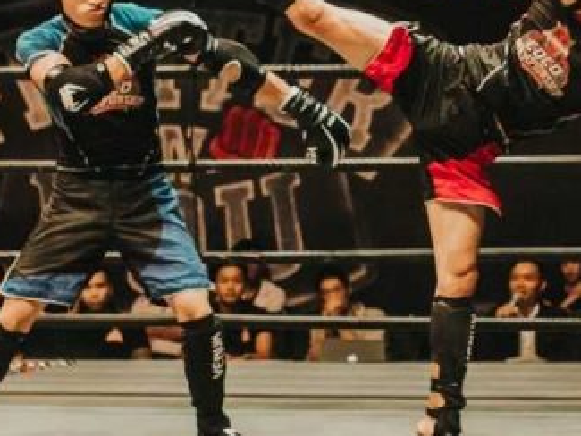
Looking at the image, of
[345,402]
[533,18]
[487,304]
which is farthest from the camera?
[487,304]

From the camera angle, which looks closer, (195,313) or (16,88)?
(195,313)

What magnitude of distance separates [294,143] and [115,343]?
4.99 ft

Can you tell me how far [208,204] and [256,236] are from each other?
1.12 feet

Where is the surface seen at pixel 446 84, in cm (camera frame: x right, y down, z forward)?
(36, -31, 312)

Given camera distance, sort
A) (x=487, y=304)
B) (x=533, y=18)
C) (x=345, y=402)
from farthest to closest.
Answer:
(x=487, y=304) > (x=345, y=402) > (x=533, y=18)

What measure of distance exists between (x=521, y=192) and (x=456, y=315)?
4.42 metres

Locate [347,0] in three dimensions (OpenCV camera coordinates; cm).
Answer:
(31, -117, 738)

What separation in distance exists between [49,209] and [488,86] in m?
1.11

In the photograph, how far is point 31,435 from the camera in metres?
3.40

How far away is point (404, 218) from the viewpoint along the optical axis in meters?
7.45

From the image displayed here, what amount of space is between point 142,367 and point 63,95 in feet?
4.80

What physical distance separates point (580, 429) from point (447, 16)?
13.8ft

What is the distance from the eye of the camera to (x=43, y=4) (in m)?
7.68

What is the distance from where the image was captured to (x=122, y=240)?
3.33 meters

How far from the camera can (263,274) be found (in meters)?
7.49

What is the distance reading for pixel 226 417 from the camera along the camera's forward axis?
3.29 metres

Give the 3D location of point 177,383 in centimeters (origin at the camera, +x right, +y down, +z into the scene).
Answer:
(-32, 47, 405)

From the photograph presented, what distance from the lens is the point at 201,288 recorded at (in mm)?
3304

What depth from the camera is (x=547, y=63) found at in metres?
2.99

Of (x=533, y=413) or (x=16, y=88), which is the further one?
(x=16, y=88)

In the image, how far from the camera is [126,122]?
10.9 ft
